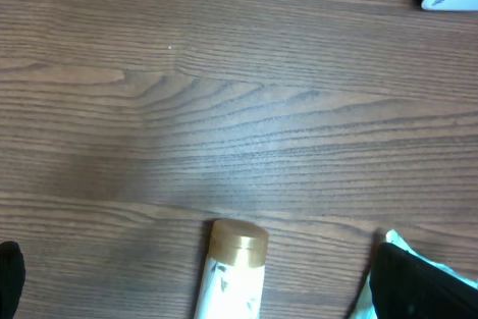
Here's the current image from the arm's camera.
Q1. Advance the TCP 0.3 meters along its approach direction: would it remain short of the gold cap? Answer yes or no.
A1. No.

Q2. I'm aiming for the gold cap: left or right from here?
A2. The lateral correction needed for the gold cap is to the right.

